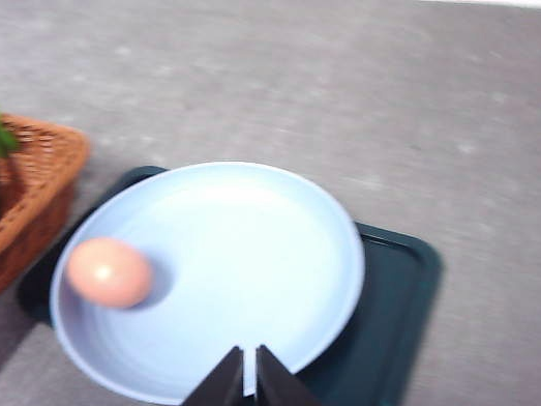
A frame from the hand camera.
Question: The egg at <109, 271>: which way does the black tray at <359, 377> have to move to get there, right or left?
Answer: Left.

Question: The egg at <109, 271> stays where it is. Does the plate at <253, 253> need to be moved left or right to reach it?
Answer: Left.

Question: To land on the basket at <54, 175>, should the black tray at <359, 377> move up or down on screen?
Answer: Up.

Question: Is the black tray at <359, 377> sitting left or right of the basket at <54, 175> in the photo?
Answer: Right.

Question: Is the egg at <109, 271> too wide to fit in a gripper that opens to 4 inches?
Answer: No.

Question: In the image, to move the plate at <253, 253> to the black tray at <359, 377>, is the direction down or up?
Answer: Down.

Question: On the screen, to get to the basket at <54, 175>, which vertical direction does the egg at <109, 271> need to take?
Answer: Up.

